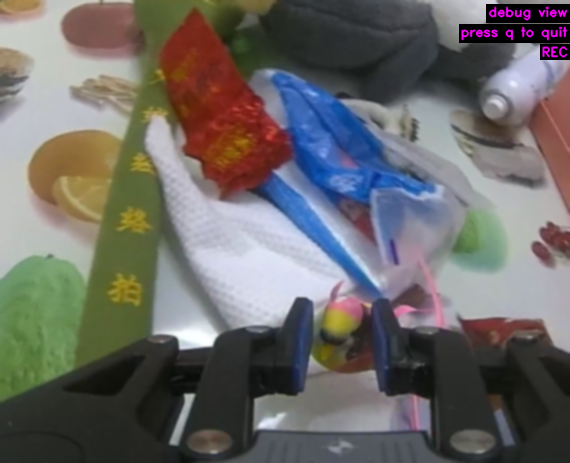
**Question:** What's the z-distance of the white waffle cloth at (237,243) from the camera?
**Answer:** 22.9cm.

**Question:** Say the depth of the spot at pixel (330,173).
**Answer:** 25.5cm.

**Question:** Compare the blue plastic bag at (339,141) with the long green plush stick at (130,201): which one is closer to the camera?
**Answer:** The long green plush stick.

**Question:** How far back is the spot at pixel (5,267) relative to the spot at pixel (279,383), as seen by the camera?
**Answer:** 10.0cm.

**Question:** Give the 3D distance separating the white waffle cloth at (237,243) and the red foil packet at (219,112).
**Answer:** 7.1cm.

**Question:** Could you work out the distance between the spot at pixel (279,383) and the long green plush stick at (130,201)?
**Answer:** 14.4cm.

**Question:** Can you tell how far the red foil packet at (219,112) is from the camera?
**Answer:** 23.4cm.

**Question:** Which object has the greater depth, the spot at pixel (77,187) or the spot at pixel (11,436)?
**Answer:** The spot at pixel (77,187).

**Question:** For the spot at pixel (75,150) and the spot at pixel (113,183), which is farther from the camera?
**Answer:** The spot at pixel (75,150).

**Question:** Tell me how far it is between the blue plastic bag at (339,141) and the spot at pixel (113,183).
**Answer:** 13.4cm.

